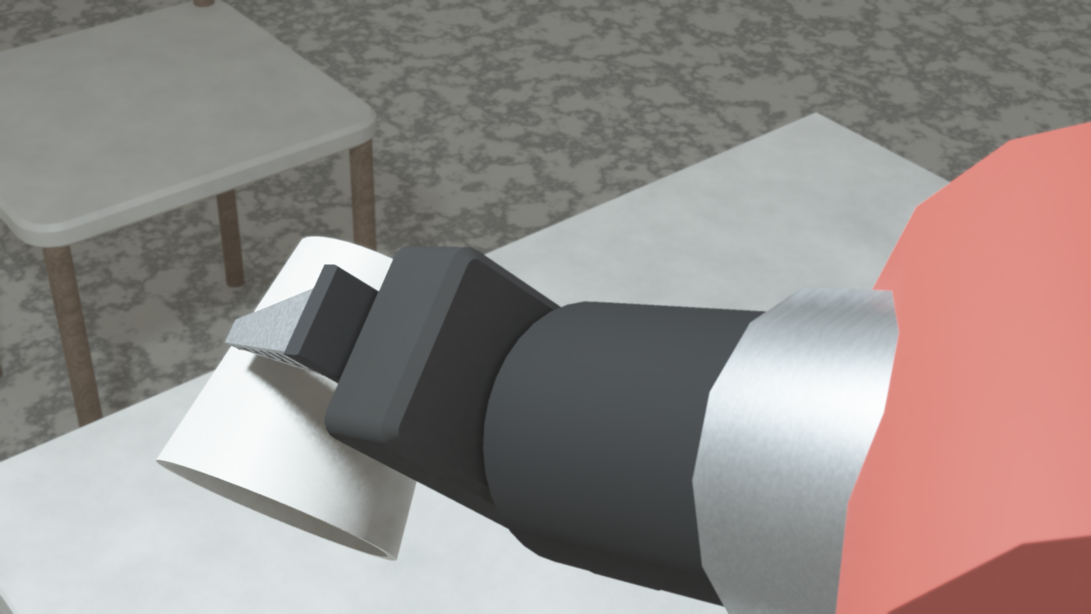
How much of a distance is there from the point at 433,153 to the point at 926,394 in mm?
2337

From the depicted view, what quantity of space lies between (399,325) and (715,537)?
0.098m

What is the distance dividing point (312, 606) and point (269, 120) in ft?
3.197

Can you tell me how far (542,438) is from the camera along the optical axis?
31.7 cm

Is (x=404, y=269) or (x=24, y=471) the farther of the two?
(x=24, y=471)

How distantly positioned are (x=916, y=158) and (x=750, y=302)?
1.630 m

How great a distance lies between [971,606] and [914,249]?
93mm

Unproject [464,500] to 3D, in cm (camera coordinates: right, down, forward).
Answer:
(-2.0, 4.8, 35.6)

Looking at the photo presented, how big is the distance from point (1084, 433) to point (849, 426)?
5.7 centimetres

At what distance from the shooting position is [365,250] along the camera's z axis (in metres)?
0.425

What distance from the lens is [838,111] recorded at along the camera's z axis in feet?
8.909

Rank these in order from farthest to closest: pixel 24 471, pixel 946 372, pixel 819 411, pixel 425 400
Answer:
pixel 24 471 > pixel 425 400 > pixel 819 411 > pixel 946 372

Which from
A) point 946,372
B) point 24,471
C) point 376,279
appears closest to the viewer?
point 946,372

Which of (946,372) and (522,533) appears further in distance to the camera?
(522,533)

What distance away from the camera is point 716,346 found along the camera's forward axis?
0.294m

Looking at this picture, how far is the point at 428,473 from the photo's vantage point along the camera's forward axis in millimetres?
335

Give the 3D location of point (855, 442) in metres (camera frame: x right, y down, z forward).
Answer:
(0.053, 0.023, 0.249)

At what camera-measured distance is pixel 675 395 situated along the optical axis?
29.2 cm

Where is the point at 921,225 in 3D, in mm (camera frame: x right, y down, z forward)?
(72, -16, 276)

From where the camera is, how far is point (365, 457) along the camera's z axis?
16.07 inches

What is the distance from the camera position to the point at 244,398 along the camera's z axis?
0.408 metres

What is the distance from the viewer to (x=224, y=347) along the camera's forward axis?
207.6 centimetres
